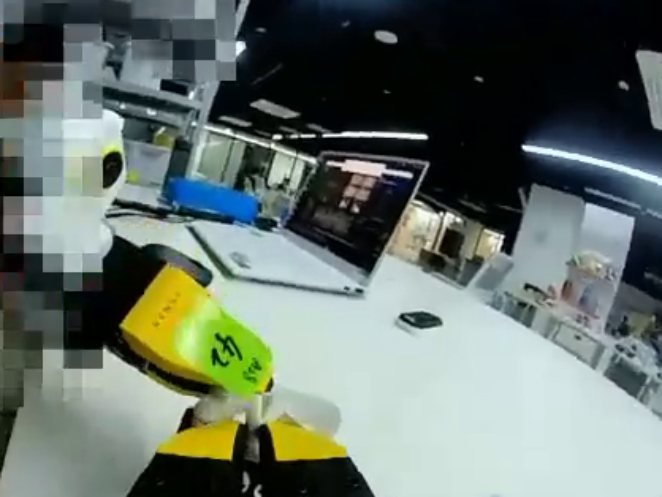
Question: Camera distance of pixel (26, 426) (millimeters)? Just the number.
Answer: 92

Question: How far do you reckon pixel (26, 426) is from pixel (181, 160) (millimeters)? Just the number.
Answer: 1142

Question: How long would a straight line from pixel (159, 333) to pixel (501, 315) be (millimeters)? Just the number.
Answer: 1098

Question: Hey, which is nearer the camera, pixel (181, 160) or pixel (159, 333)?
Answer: pixel (159, 333)

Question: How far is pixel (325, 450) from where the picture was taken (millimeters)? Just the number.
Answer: 87

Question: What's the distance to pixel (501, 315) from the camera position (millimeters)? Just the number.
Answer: 975

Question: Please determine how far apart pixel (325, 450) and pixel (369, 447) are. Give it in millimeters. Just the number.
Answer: 138

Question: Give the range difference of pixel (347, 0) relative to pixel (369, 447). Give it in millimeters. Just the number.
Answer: 2152

